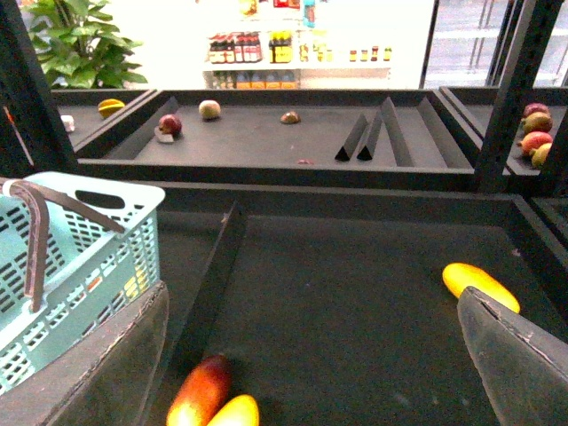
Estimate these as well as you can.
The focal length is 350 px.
(1) the depth at the spot at (110,388)? In inches, please. Digits only.
Solution: 2.8
(2) What's the range from the camera to the spot at (424,106)? In inches, please. Digits only.
Solution: 56.1
(3) Need depth of the spot at (487,176) from the camera. In inches, please. Digits only.
Solution: 30.8
(4) Could you estimate how far the spot at (356,133) is from the camera? In inches, please. Digits only.
Solution: 48.1
(5) The spot at (523,18) is how far from the camera? In inches, please. Digits only.
Solution: 24.6
(6) How far into the scene is the spot at (238,271), counting from the camera? In inches, please. Digits only.
Solution: 27.5
(7) The spot at (540,50) — depth? In inches, please. Digits only.
Solution: 24.8
(8) What is the direct line distance between the spot at (540,50) and the spot at (487,176)? In inches, please. Digits only.
Solution: 10.2
